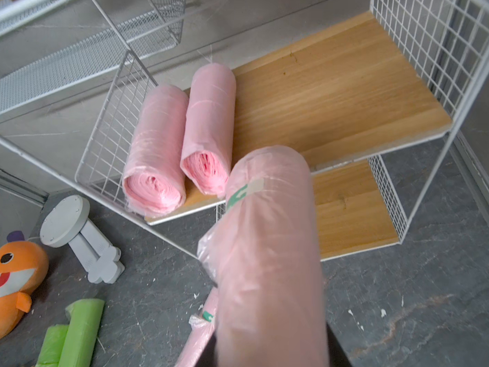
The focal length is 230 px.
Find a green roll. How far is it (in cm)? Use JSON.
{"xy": [86, 310], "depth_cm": 44.7}
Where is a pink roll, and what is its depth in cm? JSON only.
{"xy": [210, 115], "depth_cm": 20.0}
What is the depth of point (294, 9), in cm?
39.1
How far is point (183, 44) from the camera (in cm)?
41.4
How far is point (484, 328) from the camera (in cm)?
31.1
